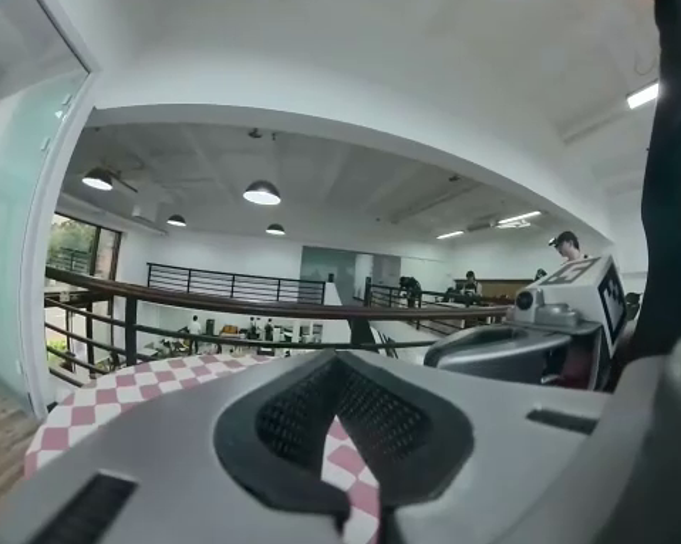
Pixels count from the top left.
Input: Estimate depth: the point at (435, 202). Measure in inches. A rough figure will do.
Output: Approximately 203 inches
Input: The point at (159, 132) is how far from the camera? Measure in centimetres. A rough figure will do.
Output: Approximately 255 centimetres
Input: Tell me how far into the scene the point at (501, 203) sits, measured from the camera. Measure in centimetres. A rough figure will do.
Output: Approximately 461 centimetres
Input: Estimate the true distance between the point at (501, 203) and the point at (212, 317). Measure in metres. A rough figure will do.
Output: Approximately 8.47 metres
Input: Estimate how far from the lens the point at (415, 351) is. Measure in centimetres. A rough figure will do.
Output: Approximately 497 centimetres
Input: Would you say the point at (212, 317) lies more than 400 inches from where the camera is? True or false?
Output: False
